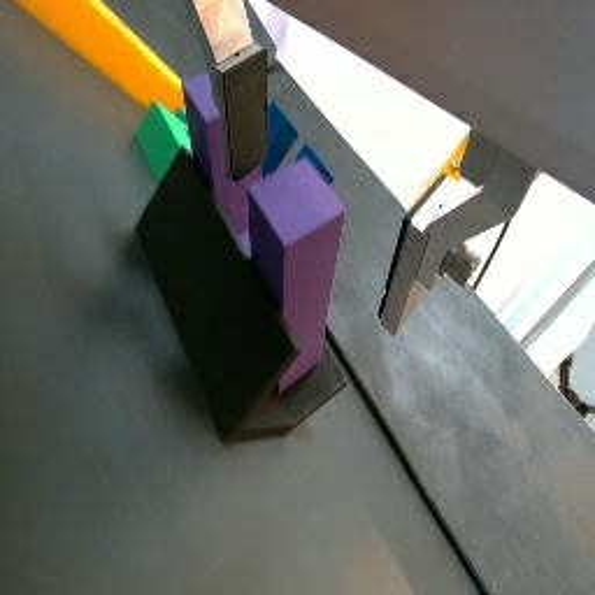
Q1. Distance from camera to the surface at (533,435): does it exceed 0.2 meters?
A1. Yes.

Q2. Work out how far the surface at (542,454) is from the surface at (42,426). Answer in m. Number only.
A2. 0.423

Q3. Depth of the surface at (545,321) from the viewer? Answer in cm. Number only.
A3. 48.6

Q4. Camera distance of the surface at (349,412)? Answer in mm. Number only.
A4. 321

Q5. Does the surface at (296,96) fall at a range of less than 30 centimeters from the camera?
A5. No.

